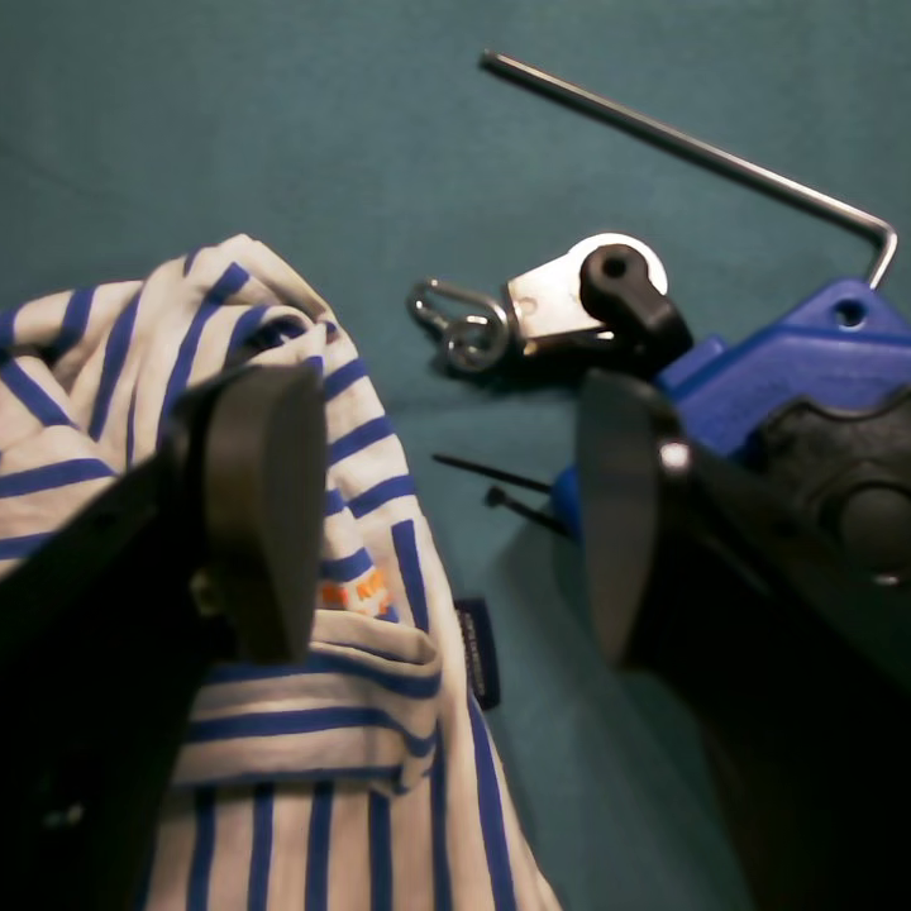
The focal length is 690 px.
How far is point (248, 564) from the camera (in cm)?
8.1
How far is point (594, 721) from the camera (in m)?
0.197
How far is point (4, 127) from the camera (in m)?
0.241
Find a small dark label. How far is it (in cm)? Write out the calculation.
Position in the image: (470, 609)
Endpoints: (470, 599), (488, 708)
Span in pixels = √((488 − 470)² + (708 − 599)²) = 110 px
Real span ≈ 3.2 cm
Depth = focal length × real span / span in pixels = 690 × 3.2 / 110 = 20.1 cm
